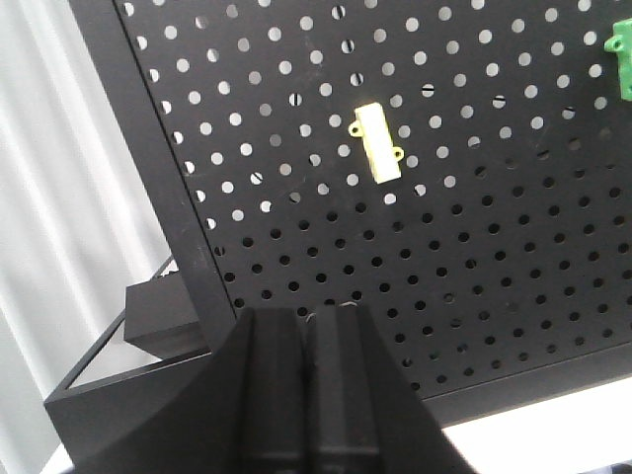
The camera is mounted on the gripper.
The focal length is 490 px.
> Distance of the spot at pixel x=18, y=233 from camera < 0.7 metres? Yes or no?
No.
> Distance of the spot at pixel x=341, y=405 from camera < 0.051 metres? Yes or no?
No.
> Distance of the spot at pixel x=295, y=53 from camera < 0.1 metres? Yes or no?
No.
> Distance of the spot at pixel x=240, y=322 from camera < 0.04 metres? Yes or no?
No.
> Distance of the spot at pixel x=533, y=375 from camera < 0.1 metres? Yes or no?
No.
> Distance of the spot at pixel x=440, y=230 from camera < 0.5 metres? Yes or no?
Yes.
